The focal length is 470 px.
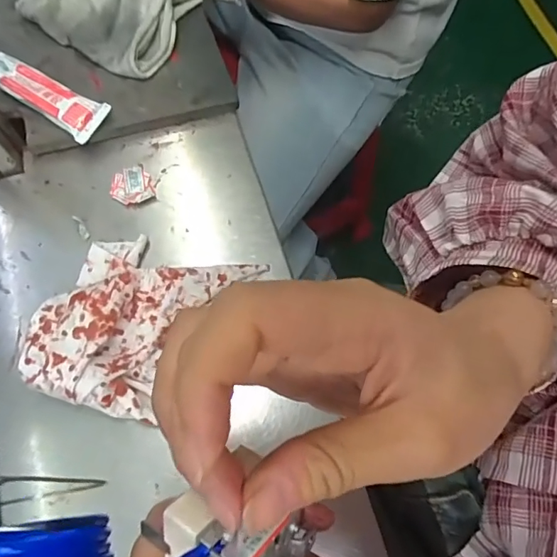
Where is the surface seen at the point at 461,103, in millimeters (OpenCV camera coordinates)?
(497, -476, 1308)

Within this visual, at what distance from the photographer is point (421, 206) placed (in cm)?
29.7

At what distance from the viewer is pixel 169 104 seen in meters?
0.395

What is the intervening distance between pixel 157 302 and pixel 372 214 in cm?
102.2

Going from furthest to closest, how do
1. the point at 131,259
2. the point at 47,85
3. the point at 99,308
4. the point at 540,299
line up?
the point at 47,85
the point at 131,259
the point at 99,308
the point at 540,299

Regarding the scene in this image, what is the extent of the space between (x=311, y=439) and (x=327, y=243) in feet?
3.404

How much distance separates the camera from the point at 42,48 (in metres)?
0.414

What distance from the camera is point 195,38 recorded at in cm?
42.1

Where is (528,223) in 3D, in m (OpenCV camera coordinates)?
(0.127, -0.028, 0.246)

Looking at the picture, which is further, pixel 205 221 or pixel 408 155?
pixel 408 155

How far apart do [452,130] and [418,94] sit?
13.7 centimetres

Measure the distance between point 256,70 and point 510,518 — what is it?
0.603 metres

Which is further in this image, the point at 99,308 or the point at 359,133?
the point at 359,133

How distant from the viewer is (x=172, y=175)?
38.0 cm

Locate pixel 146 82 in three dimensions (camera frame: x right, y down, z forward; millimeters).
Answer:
(-112, -166, 400)

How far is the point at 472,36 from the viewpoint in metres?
1.437

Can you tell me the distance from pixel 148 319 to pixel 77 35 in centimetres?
26.8

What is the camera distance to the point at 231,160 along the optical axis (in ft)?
1.271

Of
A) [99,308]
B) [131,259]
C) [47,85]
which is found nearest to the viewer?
[99,308]

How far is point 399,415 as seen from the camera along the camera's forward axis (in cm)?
13.5

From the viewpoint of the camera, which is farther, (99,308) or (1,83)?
(1,83)

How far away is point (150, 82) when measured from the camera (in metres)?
0.401

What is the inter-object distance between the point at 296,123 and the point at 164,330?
403 millimetres
